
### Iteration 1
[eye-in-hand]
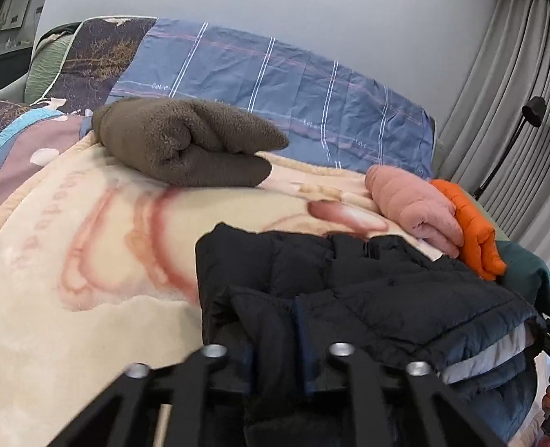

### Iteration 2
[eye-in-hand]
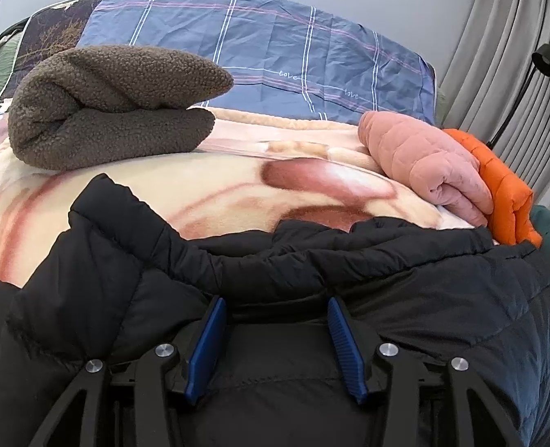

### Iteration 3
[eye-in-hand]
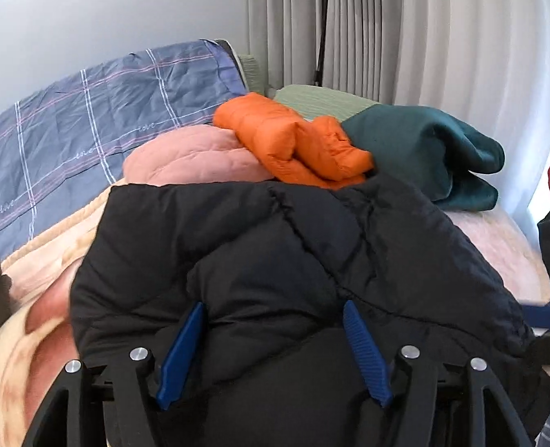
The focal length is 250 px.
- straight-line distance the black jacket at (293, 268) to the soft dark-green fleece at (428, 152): 25.3 centimetres
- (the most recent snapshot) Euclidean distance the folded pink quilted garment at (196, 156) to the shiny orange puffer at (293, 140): 13.3 centimetres
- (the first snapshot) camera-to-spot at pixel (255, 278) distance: 16.9 centimetres
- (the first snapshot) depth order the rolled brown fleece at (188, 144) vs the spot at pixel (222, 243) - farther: the rolled brown fleece at (188, 144)
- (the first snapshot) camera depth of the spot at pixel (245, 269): 16.9 centimetres
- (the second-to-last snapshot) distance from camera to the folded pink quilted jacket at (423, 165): 29.8 centimetres
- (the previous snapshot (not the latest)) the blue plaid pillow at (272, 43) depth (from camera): 71.7 centimetres
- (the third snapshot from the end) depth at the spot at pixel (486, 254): 43.5 centimetres
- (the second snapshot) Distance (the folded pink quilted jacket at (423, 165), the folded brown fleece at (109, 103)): 39.0 centimetres
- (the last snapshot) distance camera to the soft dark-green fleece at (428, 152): 26.5 centimetres
